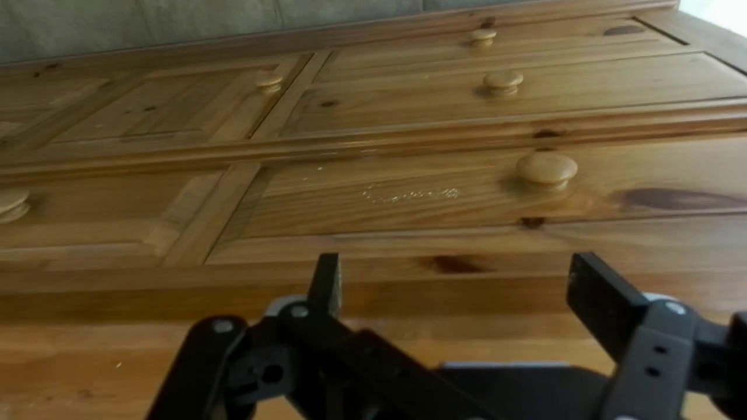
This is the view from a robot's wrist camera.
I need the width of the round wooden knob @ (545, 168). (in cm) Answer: 4.7
